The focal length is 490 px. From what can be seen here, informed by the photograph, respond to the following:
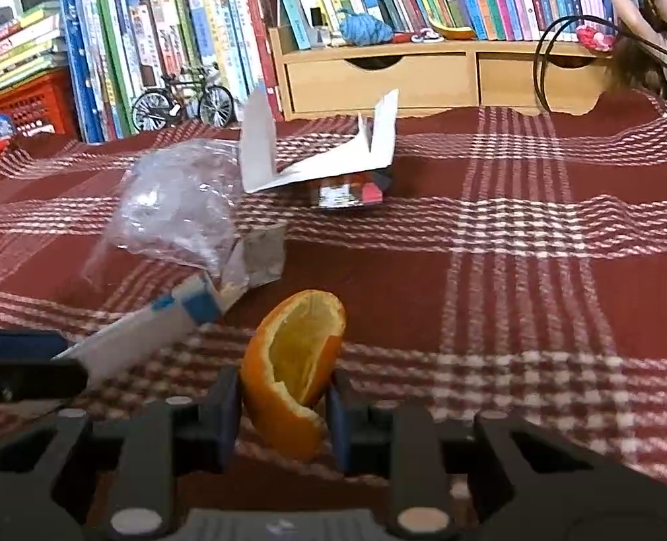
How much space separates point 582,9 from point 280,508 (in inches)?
24.70

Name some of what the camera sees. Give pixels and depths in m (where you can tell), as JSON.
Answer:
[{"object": "small brown scrap", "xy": [261, 254], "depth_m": 0.282}, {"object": "white carton", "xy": [321, 158], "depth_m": 0.347}, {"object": "clear bag", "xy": [175, 204]}, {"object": "orange peel", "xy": [294, 363], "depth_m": 0.127}]

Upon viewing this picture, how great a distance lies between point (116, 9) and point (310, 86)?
13.33 inches

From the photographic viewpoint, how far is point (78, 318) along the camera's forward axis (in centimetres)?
27.2

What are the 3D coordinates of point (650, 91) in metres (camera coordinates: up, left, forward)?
(0.189, -0.350, 0.429)

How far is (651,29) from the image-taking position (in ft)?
1.263

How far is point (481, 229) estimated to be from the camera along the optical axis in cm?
31.1

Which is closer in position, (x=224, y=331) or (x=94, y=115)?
(x=224, y=331)

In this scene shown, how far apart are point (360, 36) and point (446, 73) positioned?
11.7 centimetres

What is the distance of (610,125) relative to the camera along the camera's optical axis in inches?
17.11

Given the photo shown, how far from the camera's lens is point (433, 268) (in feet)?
0.913

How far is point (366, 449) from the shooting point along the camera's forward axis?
0.088 m

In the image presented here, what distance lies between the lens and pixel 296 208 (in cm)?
36.6

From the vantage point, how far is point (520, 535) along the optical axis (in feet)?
0.176

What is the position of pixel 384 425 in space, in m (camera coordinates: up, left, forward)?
(-0.030, -0.010, 0.091)

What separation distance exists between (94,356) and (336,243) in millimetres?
174

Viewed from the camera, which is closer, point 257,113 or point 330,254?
point 330,254

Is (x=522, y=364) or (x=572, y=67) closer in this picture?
(x=522, y=364)
